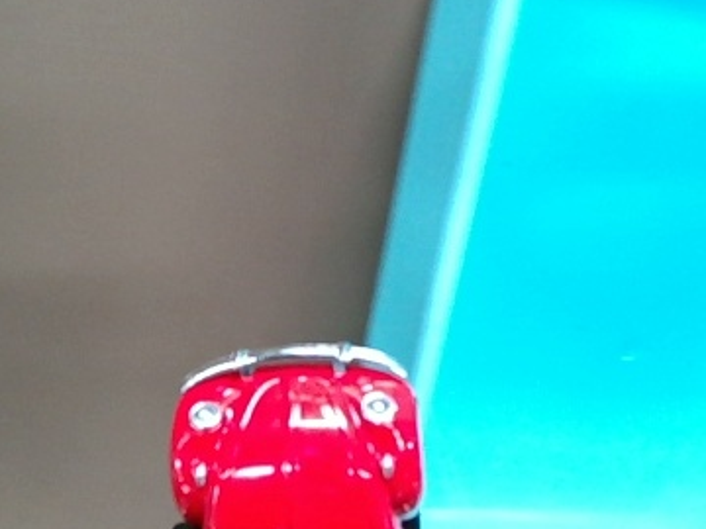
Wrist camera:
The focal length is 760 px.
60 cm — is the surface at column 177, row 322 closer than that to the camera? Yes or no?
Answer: yes
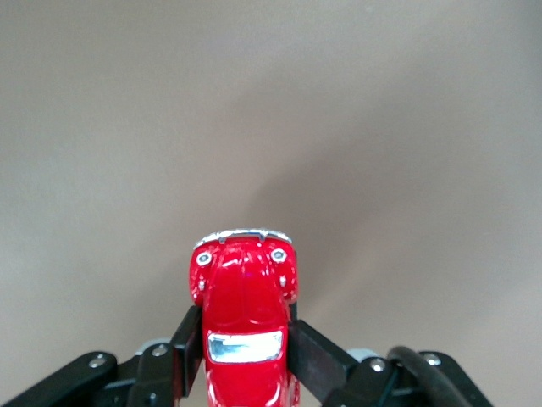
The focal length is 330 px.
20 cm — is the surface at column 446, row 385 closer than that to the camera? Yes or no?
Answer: yes
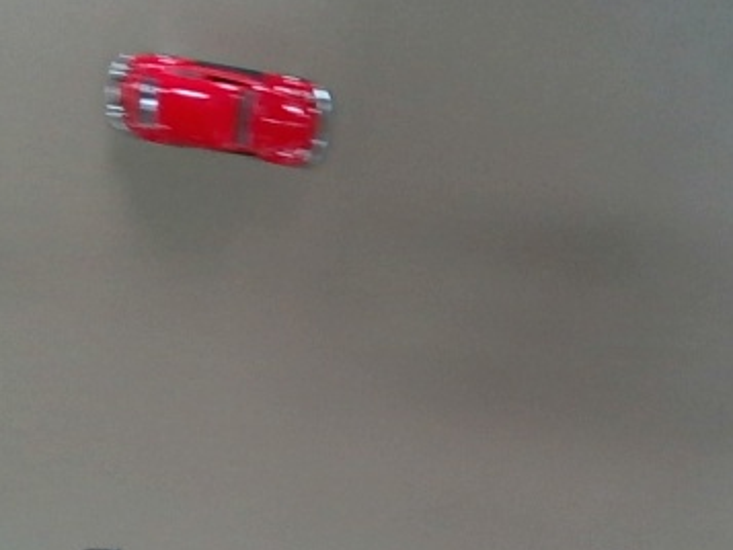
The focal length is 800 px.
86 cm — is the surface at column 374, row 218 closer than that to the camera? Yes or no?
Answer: yes
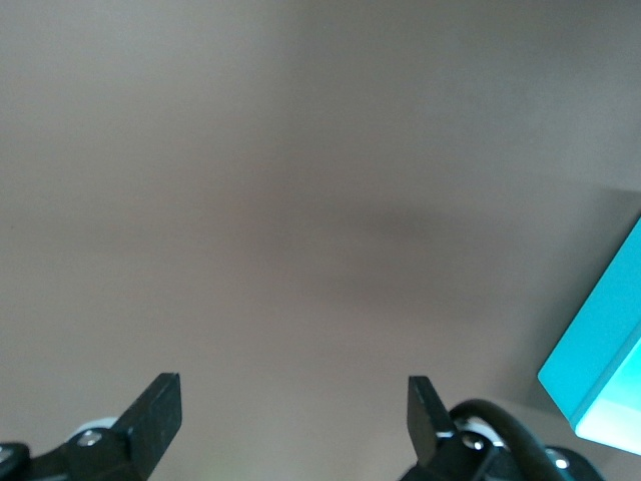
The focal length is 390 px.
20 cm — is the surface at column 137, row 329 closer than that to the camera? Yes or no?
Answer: no
